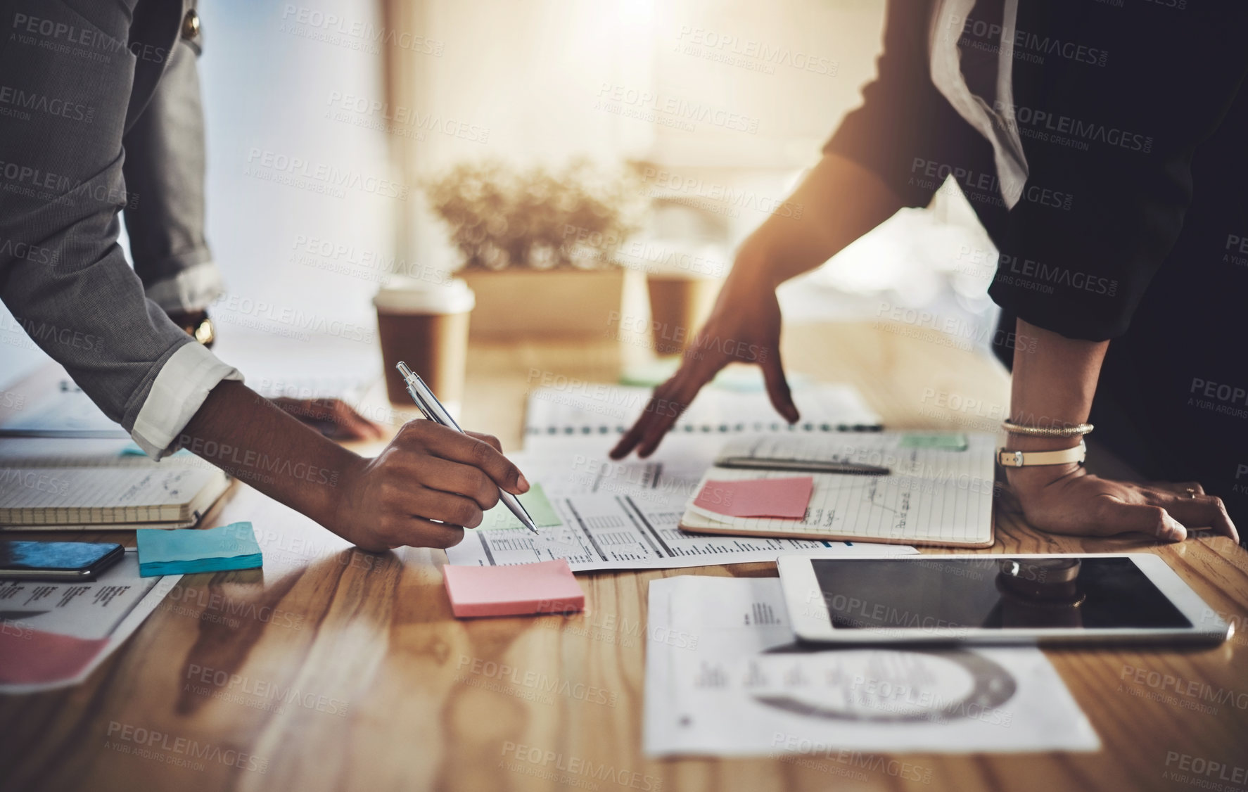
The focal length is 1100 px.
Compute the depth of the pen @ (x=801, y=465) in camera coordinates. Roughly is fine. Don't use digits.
Seven hundred fifty-four millimetres
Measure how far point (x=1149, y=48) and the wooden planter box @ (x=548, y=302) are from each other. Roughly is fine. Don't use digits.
Six hundred ninety-three millimetres
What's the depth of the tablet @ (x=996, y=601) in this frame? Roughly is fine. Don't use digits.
Five hundred forty-nine millimetres
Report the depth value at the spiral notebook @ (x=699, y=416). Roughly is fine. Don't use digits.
Nine hundred forty-seven millimetres
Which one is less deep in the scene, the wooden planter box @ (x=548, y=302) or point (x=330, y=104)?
The wooden planter box @ (x=548, y=302)
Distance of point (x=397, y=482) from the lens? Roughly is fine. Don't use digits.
Six hundred nineteen millimetres
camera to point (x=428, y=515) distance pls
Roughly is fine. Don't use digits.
Six hundred nineteen millimetres
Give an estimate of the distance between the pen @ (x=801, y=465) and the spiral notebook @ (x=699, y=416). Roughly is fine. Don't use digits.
Two hundred three millimetres
